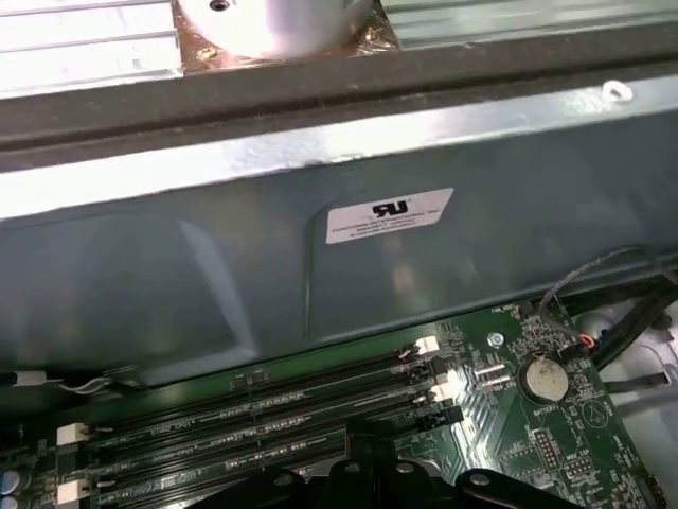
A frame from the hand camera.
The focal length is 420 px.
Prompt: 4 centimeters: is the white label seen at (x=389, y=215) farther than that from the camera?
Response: Yes

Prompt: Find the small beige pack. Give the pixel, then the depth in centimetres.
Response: No small beige pack in view

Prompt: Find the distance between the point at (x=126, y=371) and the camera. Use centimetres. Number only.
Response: 17.0

